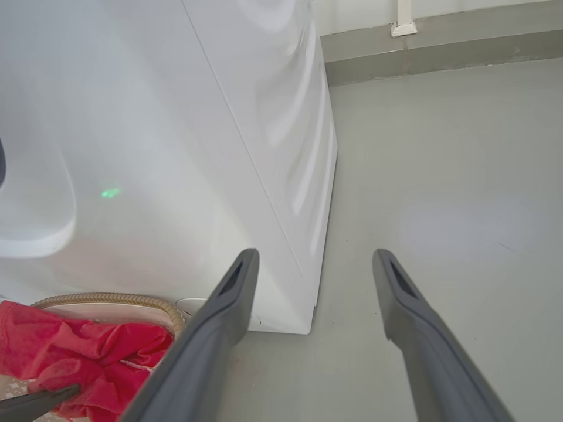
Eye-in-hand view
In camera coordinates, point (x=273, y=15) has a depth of 30.7 cm.
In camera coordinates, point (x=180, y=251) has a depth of 27.0 cm.
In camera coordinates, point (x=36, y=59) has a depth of 15.3 cm.
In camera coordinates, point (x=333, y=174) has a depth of 63.4 cm.
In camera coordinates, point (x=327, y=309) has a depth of 44.6 cm.
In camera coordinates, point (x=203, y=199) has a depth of 20.9 cm.
